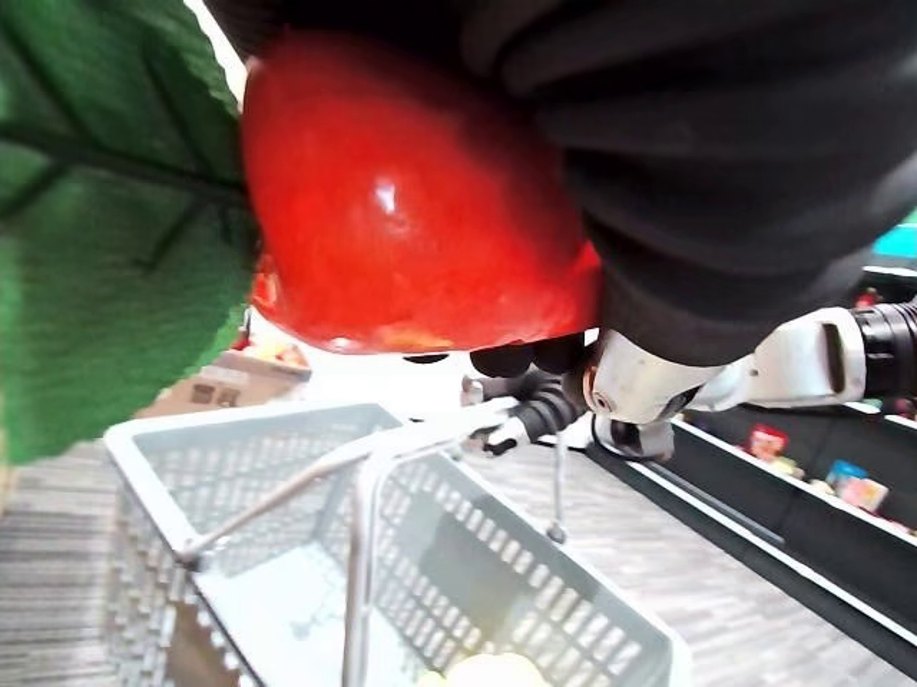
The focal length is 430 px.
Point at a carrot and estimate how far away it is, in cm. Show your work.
Position in the image: (417, 215)
Edges: (414, 64), (429, 353)
Size in the image = √((429 - 414)² + (353 - 64)²) = 289 px
Actual size ≈ 4.8 cm
Depth = focal length × actual size / size in the image = 430 × 4.8 / 289 = 7.1 cm
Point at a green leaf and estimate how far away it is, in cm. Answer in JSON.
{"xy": [101, 215], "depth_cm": 5.4}
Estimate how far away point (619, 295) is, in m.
0.089
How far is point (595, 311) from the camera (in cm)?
10.5
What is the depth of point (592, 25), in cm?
4.7
